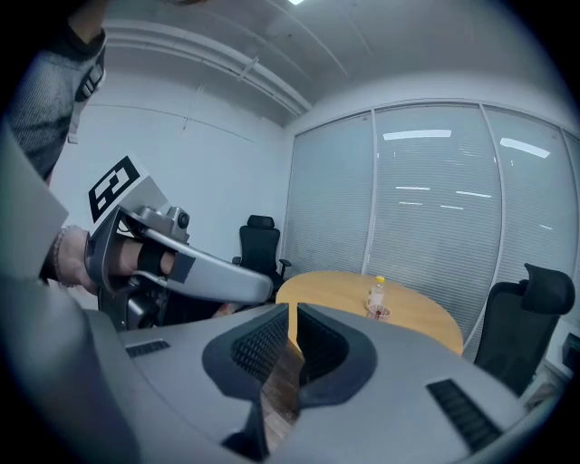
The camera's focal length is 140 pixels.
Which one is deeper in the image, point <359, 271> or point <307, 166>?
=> point <307, 166>
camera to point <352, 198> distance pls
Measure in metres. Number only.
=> 1.24
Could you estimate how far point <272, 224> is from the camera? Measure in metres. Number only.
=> 1.85
